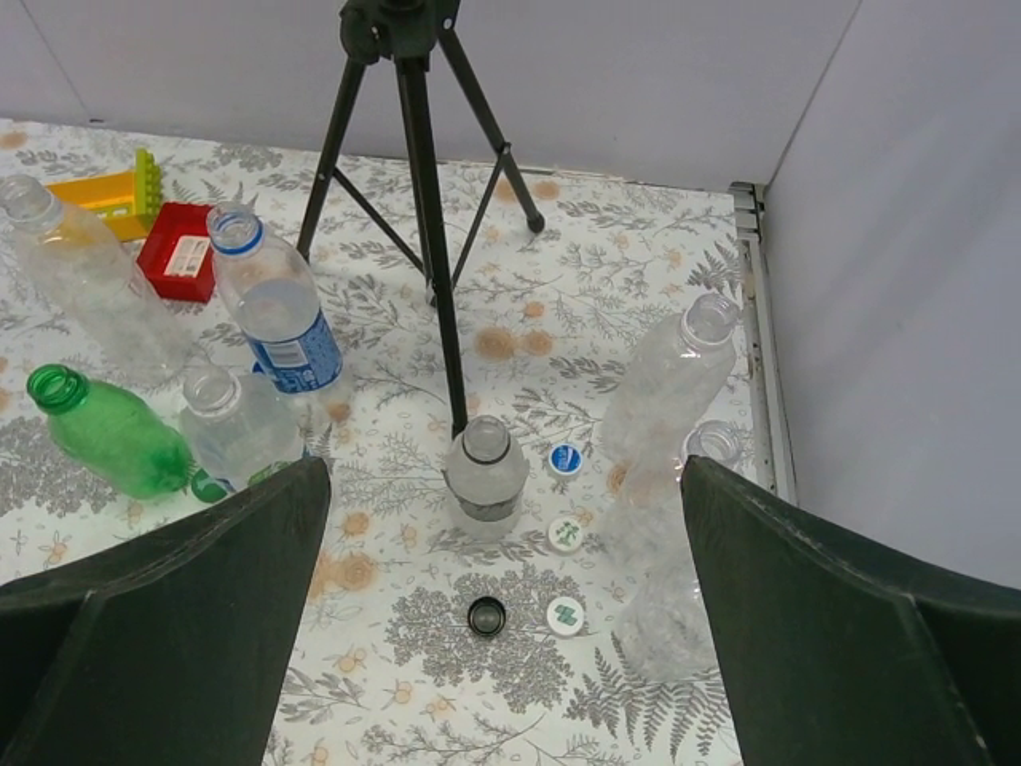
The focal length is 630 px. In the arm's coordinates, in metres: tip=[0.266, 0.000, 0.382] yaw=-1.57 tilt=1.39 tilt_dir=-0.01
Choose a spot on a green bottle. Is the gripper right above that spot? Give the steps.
Green bottle: pixel (104, 426)
Going straight down, the gripper lands at: (495, 659)
Gap right in the picture ≈ -0.269 m
Gap up in the picture ≈ 0.129 m
Picture right, in the arm's axes = (cos(yaw), sin(yaw)) = (cos(-1.57), sin(-1.57)) = (0.001, -1.000)
Picture up, in the arm's axes = (-sin(yaw), cos(yaw)) = (1.000, 0.001)
Move = gap right × picture right + gap up × picture up = -0.269 × (0.001, -1.000) + 0.129 × (1.000, 0.001) = (0.129, 0.269) m
New position = tip + move = (0.266, 0.000) + (0.129, 0.269) = (0.395, 0.269) m
Length of the move = √(0.129² + 0.269²) = 0.298 m
Lined up (within 0.02 m)? 0.298 ≥ 0.02, so no
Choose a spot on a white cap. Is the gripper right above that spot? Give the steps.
White cap: pixel (565, 615)
Going straight down, the gripper lands at: (495, 659)
Gap right in the picture ≈ 0.052 m
Gap up in the picture ≈ 0.030 m
Picture right, in the arm's axes = (cos(yaw), sin(yaw)) = (cos(-1.57), sin(-1.57)) = (0.001, -1.000)
Picture up, in the arm's axes = (-sin(yaw), cos(yaw)) = (1.000, 0.001)
Move = gap right × picture right + gap up × picture up = 0.052 × (0.001, -1.000) + 0.030 × (1.000, 0.001) = (0.030, -0.052) m
New position = tip + move = (0.266, 0.000) + (0.030, -0.052) = (0.296, -0.052) m
Length of the move = √(0.030² + (-0.052)²) = 0.060 m
Lined up (within 0.02 m)? 0.060 ≥ 0.02, so no
